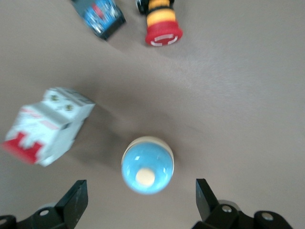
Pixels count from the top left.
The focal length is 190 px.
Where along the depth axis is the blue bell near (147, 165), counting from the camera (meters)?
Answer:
Roughly 0.193 meters from the viewpoint.
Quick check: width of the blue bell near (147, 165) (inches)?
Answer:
I'd estimate 2.3 inches.
